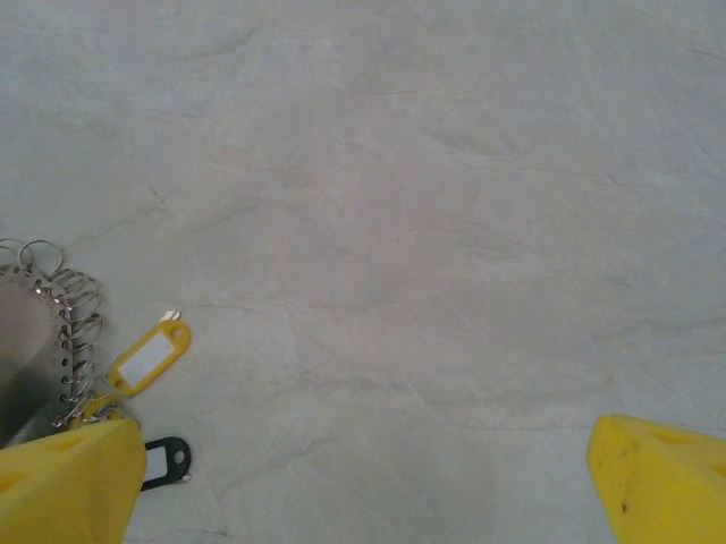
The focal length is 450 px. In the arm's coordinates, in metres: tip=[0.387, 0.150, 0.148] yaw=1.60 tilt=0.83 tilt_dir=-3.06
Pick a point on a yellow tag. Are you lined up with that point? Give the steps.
Yellow tag: at (148, 357)
Going straight down, the gripper lands at: (383, 444)
Gap right in the image ≈ -0.128 m
Gap up in the image ≈ 0.046 m
Image right, in the arm's axes = (cos(yaw), sin(yaw)) = (cos(1.60), sin(1.60)) = (-0.029, 1.000)
Image up, in the arm's axes = (-sin(yaw), cos(yaw)) = (-1.000, -0.029)
Move = gap right · image right + gap up · image up = -0.128 · (-0.029, 1.000) + 0.046 · (-1.000, -0.029) = (-0.042, -0.129) m
Target = tip + move = (0.387, 0.150) + (-0.042, -0.129) = (0.345, 0.021) m
Length of the move = √((-0.042)² + (-0.129)²) = 0.136 m
Lined up (within 0.02 m)? 0.136 ≥ 0.02, so no
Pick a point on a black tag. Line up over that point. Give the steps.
Black tag: at (168, 459)
Going straight down, the gripper lands at: (383, 444)
Gap right in the image ≈ -0.109 m
Gap up in the image ≈ -0.007 m
Image right, in the arm's axes = (cos(yaw), sin(yaw)) = (cos(1.60), sin(1.60)) = (-0.029, 1.000)
Image up, in the arm's axes = (-sin(yaw), cos(yaw)) = (-1.000, -0.029)
Move = gap right · image right + gap up · image up = -0.109 · (-0.029, 1.000) + (-0.007) · (-1.000, -0.029) = (0.010, -0.109) m
Target = tip + move = (0.387, 0.150) + (0.010, -0.109) = (0.397, 0.041) m
Length of the move = √(0.010² + (-0.109)²) = 0.109 m
Already lined up (within 0.02 m)? 0.109 ≥ 0.02, so no
